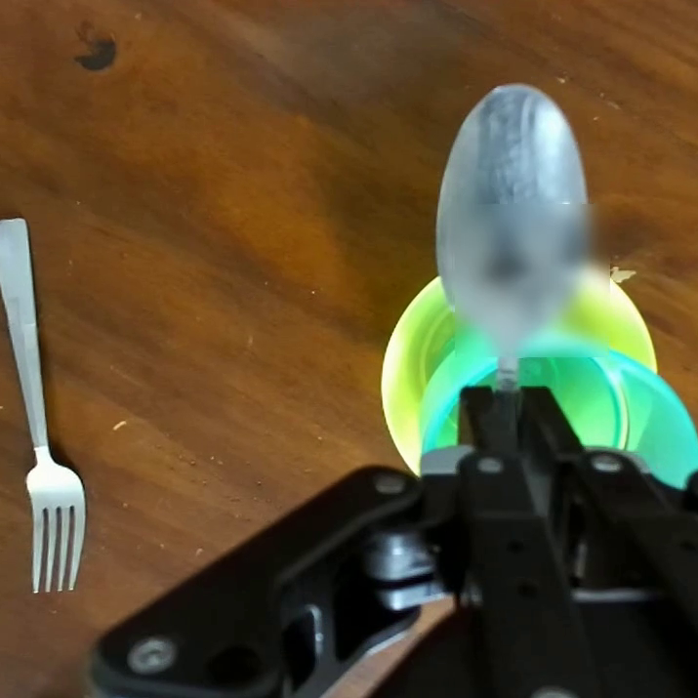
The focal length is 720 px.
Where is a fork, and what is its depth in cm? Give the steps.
Location: (25, 342)
Edges: (17, 218), (65, 591)
Size in the image = √((65 - 17)² + (591 - 218)²) = 376 px
True size ≈ 19.3 cm
Distance from the camera = focal length · true size / size in the image = 720 · 19.3 / 376 = 37.0 cm
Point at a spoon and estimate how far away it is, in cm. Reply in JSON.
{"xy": [512, 185], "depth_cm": 16.5}
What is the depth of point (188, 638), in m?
0.086
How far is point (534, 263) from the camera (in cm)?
16.6
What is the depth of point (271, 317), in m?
0.355
